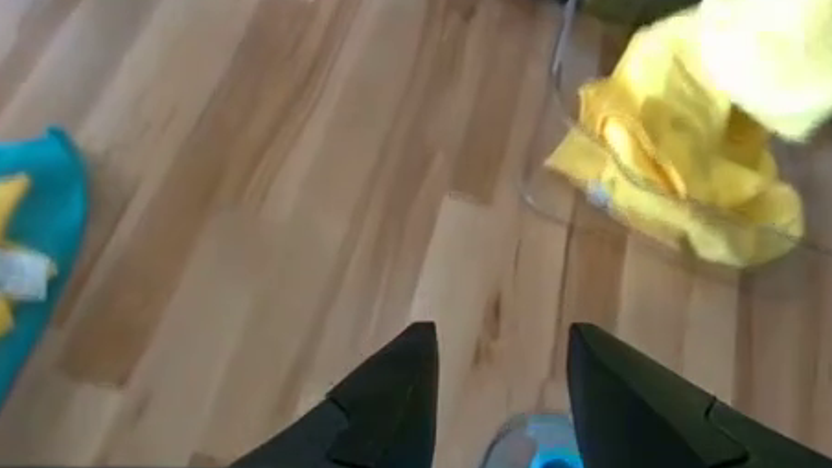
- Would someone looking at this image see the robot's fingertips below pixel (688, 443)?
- No.
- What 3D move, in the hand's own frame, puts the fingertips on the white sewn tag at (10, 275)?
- Go 0.226 m left, 0.053 m down and 0.166 m forward.
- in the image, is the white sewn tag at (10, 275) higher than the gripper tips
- Yes.
